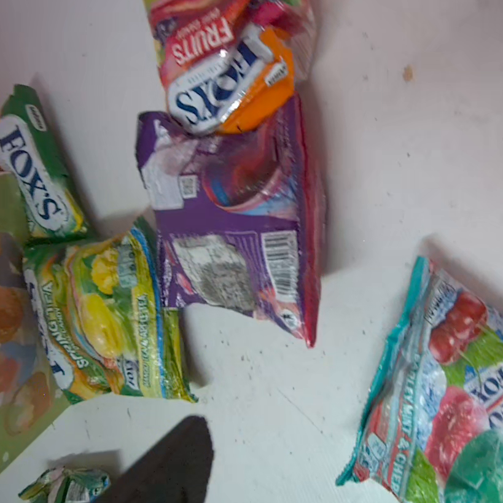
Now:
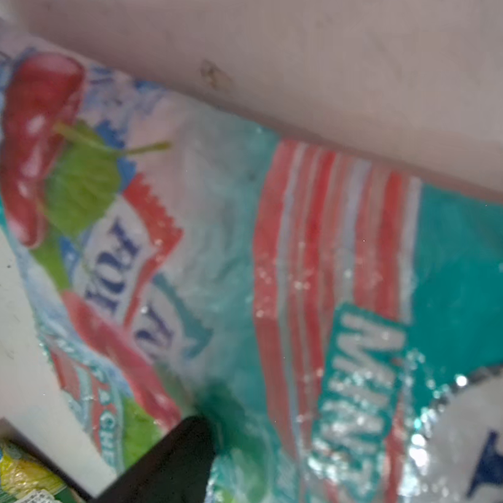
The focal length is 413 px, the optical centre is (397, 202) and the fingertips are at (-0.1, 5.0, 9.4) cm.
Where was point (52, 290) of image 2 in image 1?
[443, 383]
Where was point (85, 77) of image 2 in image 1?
[486, 308]
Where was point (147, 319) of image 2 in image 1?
[501, 408]
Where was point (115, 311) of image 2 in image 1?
[485, 401]
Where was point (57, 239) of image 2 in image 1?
[464, 365]
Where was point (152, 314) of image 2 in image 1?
out of view
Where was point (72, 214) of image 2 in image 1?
[477, 359]
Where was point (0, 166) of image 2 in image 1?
[437, 327]
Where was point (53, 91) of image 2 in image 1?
[475, 310]
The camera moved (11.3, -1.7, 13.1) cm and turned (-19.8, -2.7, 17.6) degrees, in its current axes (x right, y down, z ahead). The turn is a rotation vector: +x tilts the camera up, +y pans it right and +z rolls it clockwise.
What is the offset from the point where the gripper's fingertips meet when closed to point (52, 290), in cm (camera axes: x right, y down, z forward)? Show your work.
Match in image 1: (443, 383)
Lens distortion: small
Corrected for the turn = (443, 383) rotated by (19.8, 2.7, -17.6) degrees = (487, 210)
Parallax in x = 487 - 52 = 435 px
Pixels from centre = 487 - 397 = 90 px
Depth = (focal length × move right - pixels from centre × move ahead) / parallax = (413 × 11.3 - 90 × 13.1) / 435 = (4666.9 - 1179) / 435 = 3487.9 / 435 = 8.0 cm
Right of the camera = (x - centre x) × depth / focal length = (52 - 397) × 8.0 / 413 = -6.7 cm
Down from the camera = (y - centre y) × depth / focal length = (290 - 202) × 8.0 / 413 = 1.7 cm
Offset = (right, down, depth) - fingertips = (-6.7, 1.7, 8.0) - (-0.1, 5.0, 9.4) = (-6.6, -3.3, -1.4) cm
Is that point where the fingertips would close? no
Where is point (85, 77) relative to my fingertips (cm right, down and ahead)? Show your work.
Match in image 1: (486, 308)
Lens distortion: small
Corrected for the turn = (486, 308) rotated by (19.8, 2.7, -17.6) degrees = (511, 131)
Parallax in x = 511 - 85 = 426 px
Pixels from centre = 511 - 397 = 114 px
Depth = (focal length × move right - pixels from centre × move ahead) / parallax = (413 × 11.3 - 114 × 13.1) / 426 = (4666.9 - 1493.4) / 426 = 3173.5 / 426 = 7.4 cm
Right of the camera ≈ -5.6 cm
Down from the camera ≈ -2.1 cm
Offset = (right, down, depth) - fingertips = (-5.6, -2.1, 7.4) - (-0.1, 5.0, 9.4) = (-5.5, -7.1, -2.0) cm
Is that point where the fingertips would close? no
